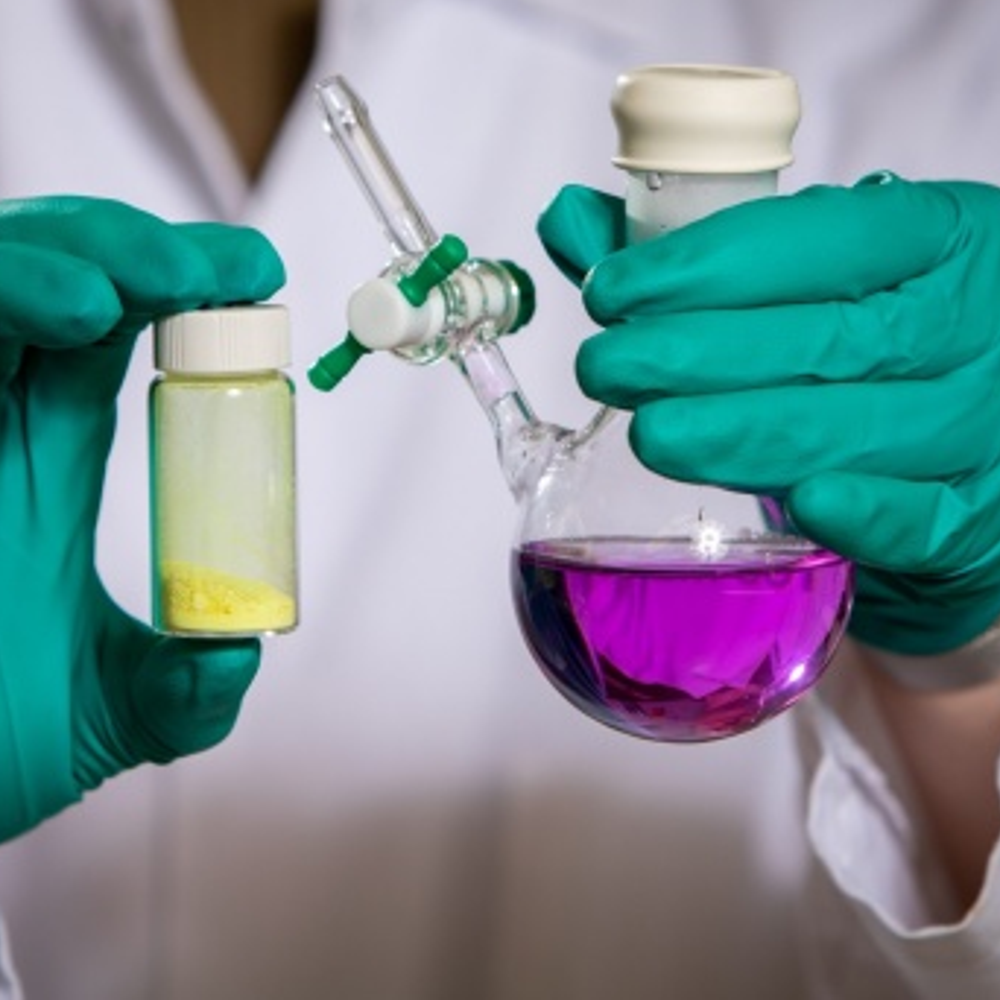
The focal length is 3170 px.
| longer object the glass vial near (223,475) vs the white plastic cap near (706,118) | the glass vial |
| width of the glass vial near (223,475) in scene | 0.03 meters |
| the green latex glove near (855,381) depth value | 0.63 meters |
